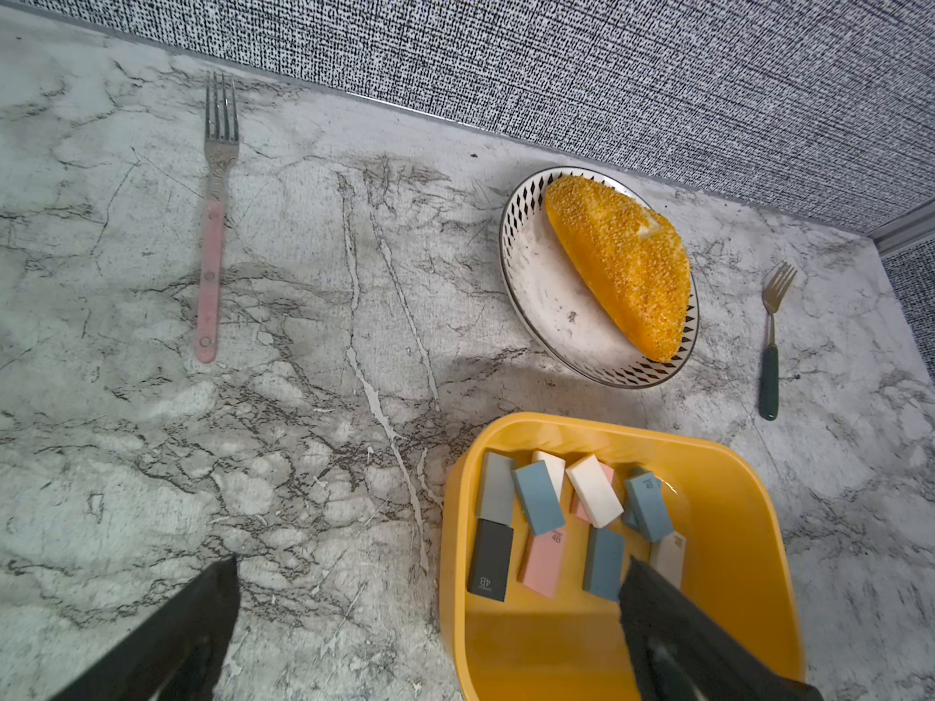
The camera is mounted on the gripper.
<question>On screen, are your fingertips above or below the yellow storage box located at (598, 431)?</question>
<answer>below</answer>
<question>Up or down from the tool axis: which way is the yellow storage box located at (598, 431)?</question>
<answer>down</answer>
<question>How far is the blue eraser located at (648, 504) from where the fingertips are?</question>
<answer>27.2 cm</answer>
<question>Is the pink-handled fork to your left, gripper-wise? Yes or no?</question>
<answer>yes</answer>
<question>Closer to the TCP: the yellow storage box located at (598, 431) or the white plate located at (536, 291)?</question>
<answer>the yellow storage box</answer>
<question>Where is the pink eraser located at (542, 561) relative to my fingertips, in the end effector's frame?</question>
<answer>8.4 cm to the right; 15.2 cm down; 12.0 cm forward</answer>
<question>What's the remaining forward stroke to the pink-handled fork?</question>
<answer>20.5 cm</answer>
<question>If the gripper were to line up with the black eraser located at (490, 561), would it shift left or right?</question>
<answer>right</answer>
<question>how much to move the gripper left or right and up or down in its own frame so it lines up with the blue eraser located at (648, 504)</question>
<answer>17.3 cm to the right; 14.0 cm down</answer>
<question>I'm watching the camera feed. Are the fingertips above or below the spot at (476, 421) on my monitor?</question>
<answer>below</answer>
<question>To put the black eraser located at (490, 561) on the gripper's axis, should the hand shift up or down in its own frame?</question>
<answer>down</answer>
